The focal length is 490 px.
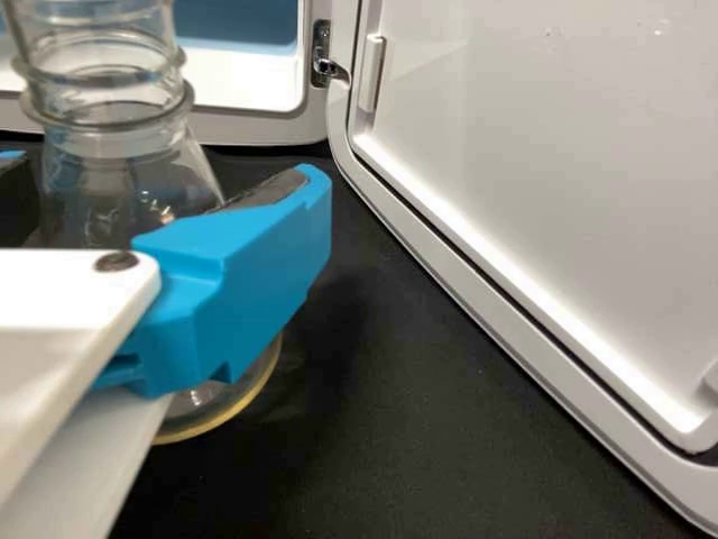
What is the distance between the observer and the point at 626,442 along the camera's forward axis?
0.157m

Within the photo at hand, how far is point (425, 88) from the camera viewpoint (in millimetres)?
208

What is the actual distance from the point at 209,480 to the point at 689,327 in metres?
0.145

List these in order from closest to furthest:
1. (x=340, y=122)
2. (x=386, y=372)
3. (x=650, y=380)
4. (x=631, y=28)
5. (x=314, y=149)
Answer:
(x=631, y=28)
(x=650, y=380)
(x=386, y=372)
(x=340, y=122)
(x=314, y=149)

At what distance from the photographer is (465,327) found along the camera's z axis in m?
0.207

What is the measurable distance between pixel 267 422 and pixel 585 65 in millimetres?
149

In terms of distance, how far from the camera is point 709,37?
0.114 meters

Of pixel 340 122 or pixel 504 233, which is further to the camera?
pixel 340 122

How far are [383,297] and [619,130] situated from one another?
0.111 m

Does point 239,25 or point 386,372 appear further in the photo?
point 239,25

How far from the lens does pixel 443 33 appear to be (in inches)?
7.52

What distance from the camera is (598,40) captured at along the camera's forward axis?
0.138 m

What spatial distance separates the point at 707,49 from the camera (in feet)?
0.379

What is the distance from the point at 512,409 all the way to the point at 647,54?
0.394ft

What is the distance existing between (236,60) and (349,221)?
0.167m

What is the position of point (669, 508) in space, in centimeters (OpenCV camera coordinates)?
(10.1, 7.6, 15.8)

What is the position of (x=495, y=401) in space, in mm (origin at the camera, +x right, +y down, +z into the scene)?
(52, 48, 181)

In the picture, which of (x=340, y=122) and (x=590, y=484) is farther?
(x=340, y=122)

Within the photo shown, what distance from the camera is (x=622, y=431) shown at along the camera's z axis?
15.7 centimetres

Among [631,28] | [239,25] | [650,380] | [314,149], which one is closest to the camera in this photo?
[631,28]

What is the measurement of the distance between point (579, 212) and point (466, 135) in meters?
0.058

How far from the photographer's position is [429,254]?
0.732 feet

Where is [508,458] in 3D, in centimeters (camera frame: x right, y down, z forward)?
(5.2, 6.3, 16.5)
